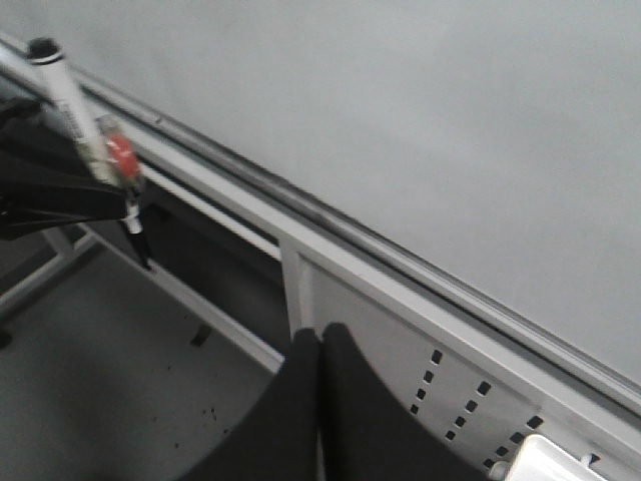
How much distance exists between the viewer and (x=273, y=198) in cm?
37.9

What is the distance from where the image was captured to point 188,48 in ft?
0.995

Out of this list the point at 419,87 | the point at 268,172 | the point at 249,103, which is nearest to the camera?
the point at 419,87

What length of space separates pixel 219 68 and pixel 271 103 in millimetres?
41

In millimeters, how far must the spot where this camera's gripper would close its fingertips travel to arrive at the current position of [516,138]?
134

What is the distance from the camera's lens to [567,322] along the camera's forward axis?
0.831 feet

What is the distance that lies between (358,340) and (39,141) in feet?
0.994

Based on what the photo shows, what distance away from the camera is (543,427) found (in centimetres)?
35.5

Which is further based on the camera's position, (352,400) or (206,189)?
(206,189)

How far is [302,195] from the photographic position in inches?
13.14

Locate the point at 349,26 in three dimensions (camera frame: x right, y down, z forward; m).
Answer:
(0.011, -0.089, 0.217)

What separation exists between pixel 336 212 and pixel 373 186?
0.049m

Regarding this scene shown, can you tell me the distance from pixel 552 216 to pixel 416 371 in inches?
9.72

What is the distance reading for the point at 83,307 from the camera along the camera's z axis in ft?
4.156

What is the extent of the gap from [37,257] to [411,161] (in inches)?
49.03

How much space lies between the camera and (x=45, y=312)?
1259 mm

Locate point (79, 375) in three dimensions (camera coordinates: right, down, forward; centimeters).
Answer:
(-57.1, 33.8, 115.4)

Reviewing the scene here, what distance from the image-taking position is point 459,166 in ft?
0.753

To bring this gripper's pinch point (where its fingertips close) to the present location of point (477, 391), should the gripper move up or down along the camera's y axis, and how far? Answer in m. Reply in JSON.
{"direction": "down", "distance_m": 0.092}

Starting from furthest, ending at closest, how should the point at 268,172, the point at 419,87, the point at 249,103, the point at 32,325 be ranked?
the point at 32,325 > the point at 268,172 > the point at 249,103 > the point at 419,87

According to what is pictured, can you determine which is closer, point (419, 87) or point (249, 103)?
point (419, 87)

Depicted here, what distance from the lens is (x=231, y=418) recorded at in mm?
1090

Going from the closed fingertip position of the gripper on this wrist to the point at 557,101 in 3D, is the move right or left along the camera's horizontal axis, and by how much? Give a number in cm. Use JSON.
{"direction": "right", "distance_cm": 8.4}

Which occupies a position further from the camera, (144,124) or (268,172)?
(144,124)

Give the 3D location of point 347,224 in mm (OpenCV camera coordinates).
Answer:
(15, -3, 320)

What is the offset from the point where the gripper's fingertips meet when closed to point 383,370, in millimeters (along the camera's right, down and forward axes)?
(55, 102, 352)

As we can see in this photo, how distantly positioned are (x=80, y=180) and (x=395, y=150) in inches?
6.91
